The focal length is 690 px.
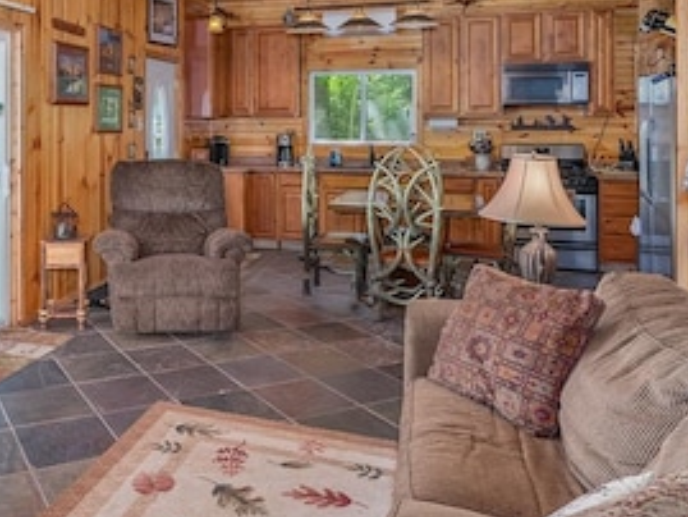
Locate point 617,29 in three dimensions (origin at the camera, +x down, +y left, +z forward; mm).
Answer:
(-2122, -2374, 6839)

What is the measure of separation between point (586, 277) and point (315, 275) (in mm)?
2450

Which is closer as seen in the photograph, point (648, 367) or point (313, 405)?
point (648, 367)

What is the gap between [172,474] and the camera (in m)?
2.53

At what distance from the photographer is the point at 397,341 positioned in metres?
4.30

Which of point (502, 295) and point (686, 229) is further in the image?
point (686, 229)

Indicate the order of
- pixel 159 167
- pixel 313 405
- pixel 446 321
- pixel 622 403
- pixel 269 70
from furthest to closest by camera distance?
pixel 269 70 → pixel 159 167 → pixel 313 405 → pixel 446 321 → pixel 622 403

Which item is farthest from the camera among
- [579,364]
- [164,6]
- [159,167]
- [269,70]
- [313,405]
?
[269,70]

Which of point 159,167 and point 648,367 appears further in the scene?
point 159,167

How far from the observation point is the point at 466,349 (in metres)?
2.37

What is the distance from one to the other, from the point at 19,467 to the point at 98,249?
177 cm

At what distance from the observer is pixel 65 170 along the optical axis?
4411 mm

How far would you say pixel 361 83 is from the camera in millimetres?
7384

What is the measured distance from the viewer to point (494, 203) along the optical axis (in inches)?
116

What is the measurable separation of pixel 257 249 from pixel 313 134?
56.1 inches

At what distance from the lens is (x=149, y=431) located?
9.28 ft

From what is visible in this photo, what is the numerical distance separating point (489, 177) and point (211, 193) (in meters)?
3.08

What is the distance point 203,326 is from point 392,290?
1351 millimetres

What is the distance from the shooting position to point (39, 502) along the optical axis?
2.25 metres

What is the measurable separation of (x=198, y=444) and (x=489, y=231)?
414 centimetres

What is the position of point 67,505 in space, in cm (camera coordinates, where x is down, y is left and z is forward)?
(80, 91, 224)

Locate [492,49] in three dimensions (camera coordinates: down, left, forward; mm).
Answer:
(-2039, -1357, 6994)

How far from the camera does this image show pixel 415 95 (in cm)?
732
